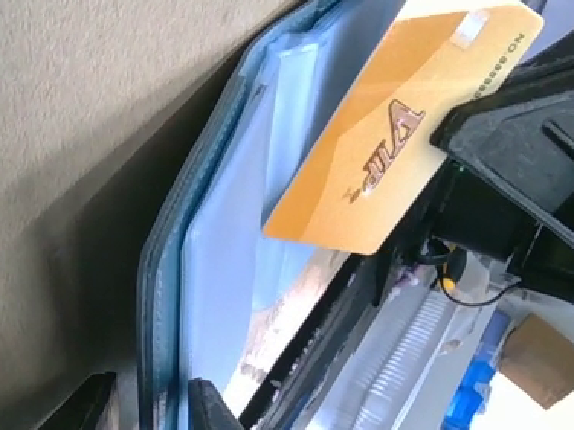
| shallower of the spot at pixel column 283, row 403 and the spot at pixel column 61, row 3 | the spot at pixel column 61, row 3 |
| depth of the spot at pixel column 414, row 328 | 33 in |
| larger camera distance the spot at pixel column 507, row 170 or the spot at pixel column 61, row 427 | the spot at pixel column 507, row 170 |
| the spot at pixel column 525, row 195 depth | 9 in |
